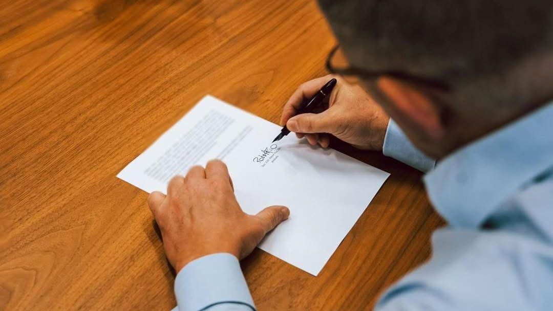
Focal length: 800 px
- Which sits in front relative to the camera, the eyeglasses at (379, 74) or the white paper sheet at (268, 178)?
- The eyeglasses sits closer.
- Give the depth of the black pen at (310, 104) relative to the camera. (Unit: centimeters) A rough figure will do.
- Looks like 108 cm.
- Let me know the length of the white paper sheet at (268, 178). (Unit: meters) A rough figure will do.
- My estimate is 0.27 m.
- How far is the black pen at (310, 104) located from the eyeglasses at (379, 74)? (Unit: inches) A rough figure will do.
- Around 13 in.
